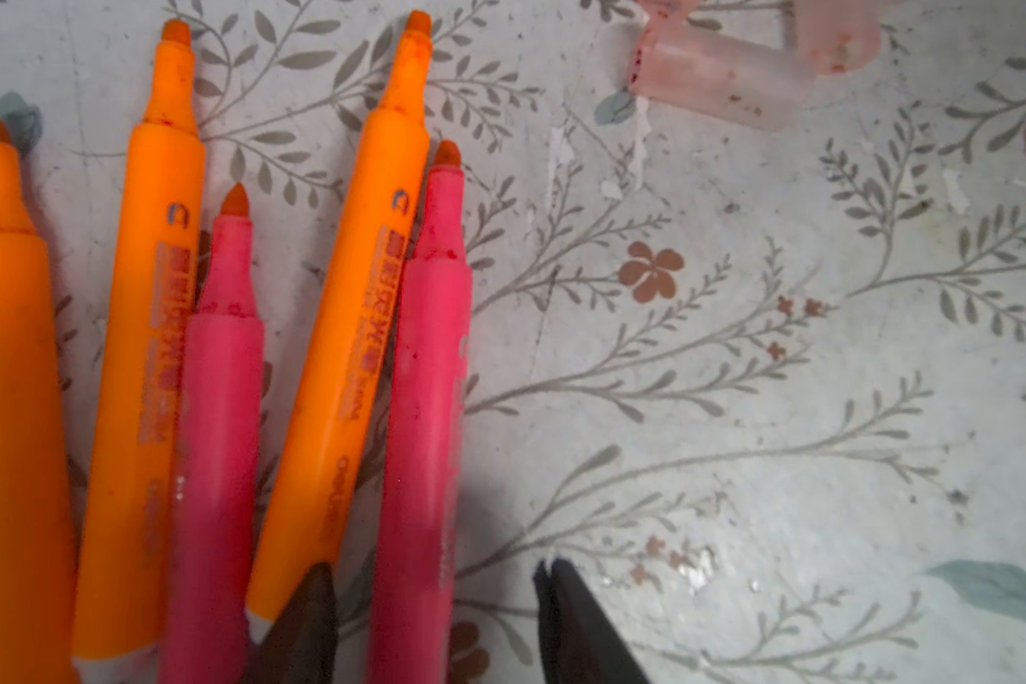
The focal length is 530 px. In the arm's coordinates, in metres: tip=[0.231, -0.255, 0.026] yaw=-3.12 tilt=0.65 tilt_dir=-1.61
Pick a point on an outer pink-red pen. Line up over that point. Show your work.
Outer pink-red pen: pixel (420, 432)
Where the gripper would land: (436, 587)
Offset right in the image ≈ -0.002 m
Offset up in the image ≈ 0.025 m
Image right, in the arm's axes = (cos(yaw), sin(yaw)) = (cos(-3.12), sin(-3.12)) = (-1.000, -0.022)
Image up, in the arm's axes = (-sin(yaw), cos(yaw)) = (0.022, -1.000)
Move = offset right * image right + offset up * image up = -0.002 * (-1.000, -0.022) + 0.025 * (0.022, -1.000) = (0.003, -0.025) m
Target = tip + move = (0.231, -0.255) + (0.003, -0.025) = (0.234, -0.280) m
Length of the move = sqrt(0.003^2 + (-0.025)^2) = 0.025 m
Lined up before moving (within 0.02 m)? 0.025 >= 0.02, so no
